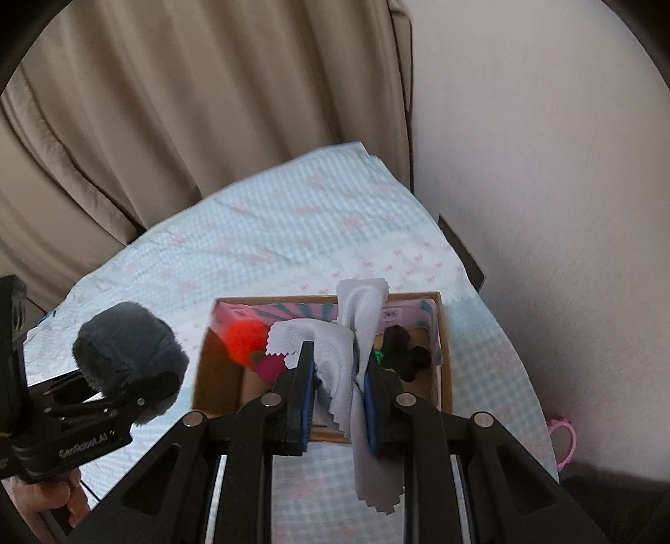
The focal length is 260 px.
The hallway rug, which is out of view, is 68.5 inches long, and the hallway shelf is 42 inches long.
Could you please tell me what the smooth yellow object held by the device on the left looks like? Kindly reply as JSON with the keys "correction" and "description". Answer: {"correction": "The object is not smooth and yellow.", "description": "It is dark grey and fluffy."}
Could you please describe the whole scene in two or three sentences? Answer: A black gripper holds a white cloth with zigzag edges above an open cardboard box of soft, colourful items, which rests on a surface covered by a pale blue and white patterned sheet. At the left, a second black device held by a hand grips a fluffy dark grey object. Beige curtains hang behind, and a pale wall is on the right.
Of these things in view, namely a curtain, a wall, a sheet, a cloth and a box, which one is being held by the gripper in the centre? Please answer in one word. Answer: Cloth
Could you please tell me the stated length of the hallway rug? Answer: 68.5 inches
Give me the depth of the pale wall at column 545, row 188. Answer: 0.280 metres.
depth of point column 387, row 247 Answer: 0.451 metres.
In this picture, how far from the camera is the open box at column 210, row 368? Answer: 0.316 metres.
